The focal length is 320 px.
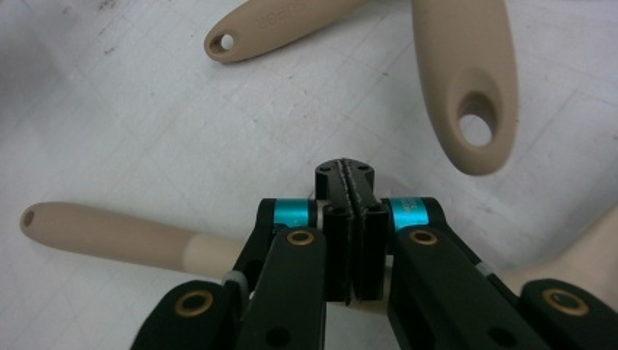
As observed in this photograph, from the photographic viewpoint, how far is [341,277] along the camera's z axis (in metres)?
0.07

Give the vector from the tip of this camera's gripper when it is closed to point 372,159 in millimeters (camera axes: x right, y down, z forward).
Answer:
(14, -14, 4)

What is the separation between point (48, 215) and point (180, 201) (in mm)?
67

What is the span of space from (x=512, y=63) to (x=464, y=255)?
4.7 centimetres

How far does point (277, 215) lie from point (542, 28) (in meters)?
0.11

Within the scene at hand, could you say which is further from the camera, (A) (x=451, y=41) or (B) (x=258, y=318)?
(A) (x=451, y=41)

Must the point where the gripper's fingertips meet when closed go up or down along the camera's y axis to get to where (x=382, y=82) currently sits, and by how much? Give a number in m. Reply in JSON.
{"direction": "up", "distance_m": 0.045}

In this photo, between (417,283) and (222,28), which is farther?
(222,28)

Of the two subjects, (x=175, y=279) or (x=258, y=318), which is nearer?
(x=258, y=318)

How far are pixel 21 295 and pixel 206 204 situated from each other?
11.3 cm

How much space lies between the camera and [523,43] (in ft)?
0.36

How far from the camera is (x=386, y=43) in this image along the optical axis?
0.433 ft

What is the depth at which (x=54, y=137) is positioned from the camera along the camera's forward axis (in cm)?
19.8

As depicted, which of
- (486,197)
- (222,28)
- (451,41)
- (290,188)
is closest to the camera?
(451,41)

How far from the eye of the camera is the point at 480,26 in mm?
75

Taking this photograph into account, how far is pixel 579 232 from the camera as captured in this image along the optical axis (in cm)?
8.7

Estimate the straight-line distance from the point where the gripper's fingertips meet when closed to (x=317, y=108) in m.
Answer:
0.04

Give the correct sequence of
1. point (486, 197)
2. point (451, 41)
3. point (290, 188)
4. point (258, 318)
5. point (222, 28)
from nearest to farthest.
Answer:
point (258, 318)
point (451, 41)
point (486, 197)
point (290, 188)
point (222, 28)

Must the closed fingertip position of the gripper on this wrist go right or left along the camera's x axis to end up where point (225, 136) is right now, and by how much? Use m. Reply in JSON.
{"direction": "left", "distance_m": 0.048}

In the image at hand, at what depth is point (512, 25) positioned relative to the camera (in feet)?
0.38

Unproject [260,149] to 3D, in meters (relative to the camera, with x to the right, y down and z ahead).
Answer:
(-0.021, -0.011, 0.136)

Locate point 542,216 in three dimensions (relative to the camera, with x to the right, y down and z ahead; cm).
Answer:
(6.8, 1.2, 9.1)

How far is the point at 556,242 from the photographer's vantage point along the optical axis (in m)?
0.09

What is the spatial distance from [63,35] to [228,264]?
0.26 meters

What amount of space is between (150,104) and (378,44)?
125 mm

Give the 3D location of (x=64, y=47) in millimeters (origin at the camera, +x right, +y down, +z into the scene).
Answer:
(-184, -96, 236)

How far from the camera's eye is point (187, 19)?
0.19m
